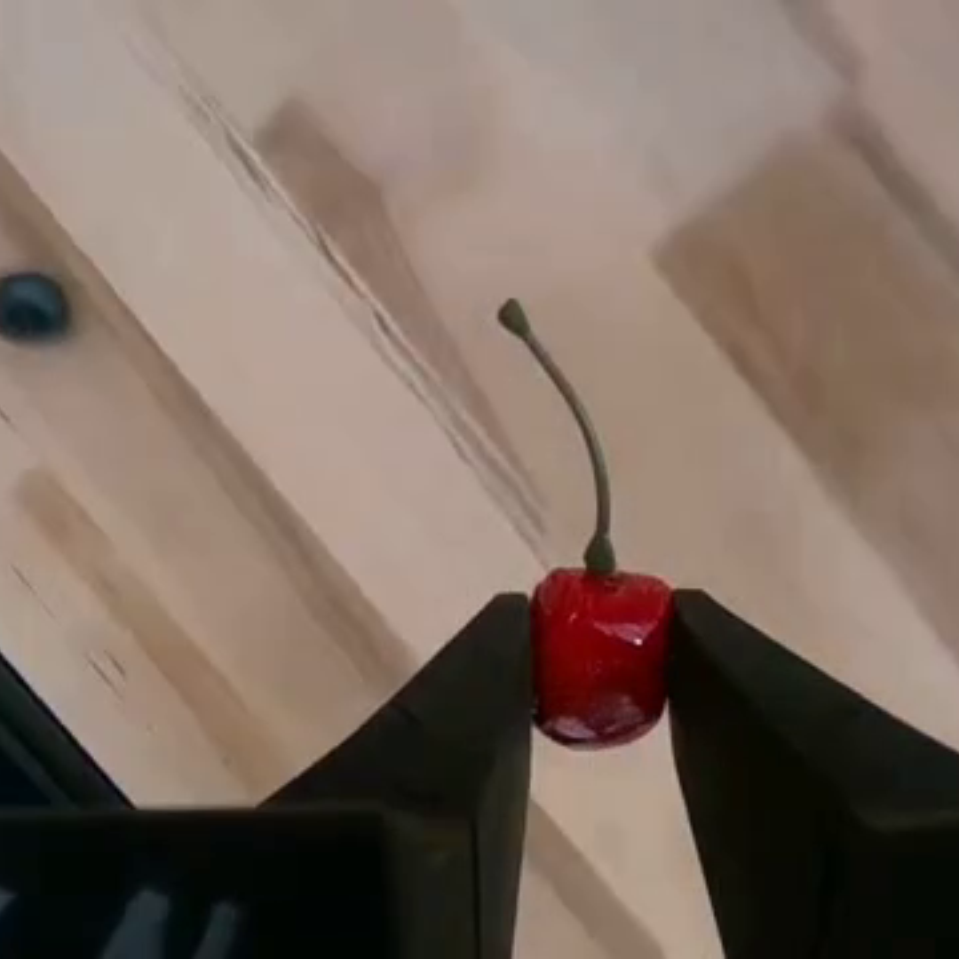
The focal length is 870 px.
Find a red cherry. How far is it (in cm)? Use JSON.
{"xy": [600, 614], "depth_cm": 9.8}
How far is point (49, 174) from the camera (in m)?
0.168
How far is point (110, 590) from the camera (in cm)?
19.4
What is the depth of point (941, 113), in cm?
12.8
